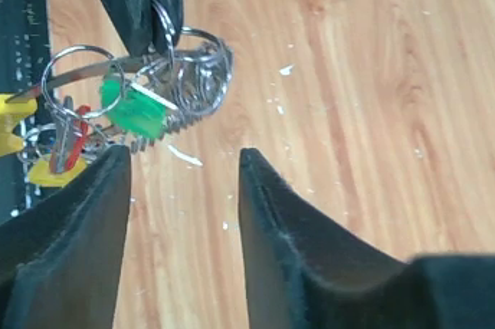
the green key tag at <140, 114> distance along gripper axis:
1 cm
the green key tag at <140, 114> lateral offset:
1 cm left
